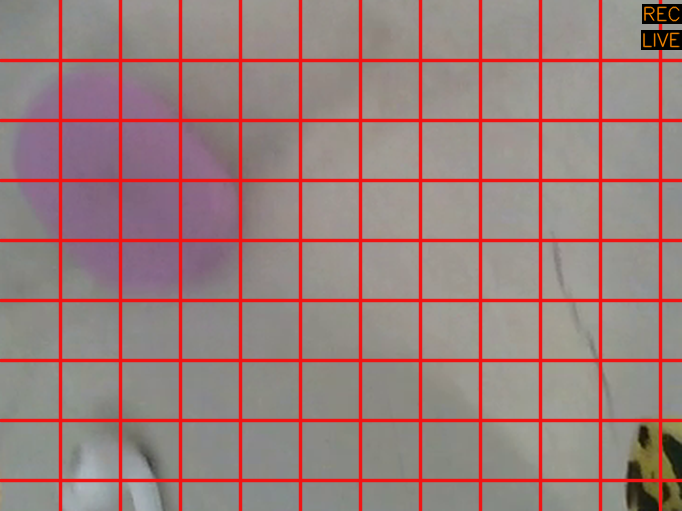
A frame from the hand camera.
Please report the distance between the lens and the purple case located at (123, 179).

Around 0.175 m

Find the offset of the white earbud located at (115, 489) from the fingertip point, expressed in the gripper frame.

Left 0.047 m, down 0.075 m, forward 0.061 m

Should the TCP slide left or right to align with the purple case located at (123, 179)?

Left

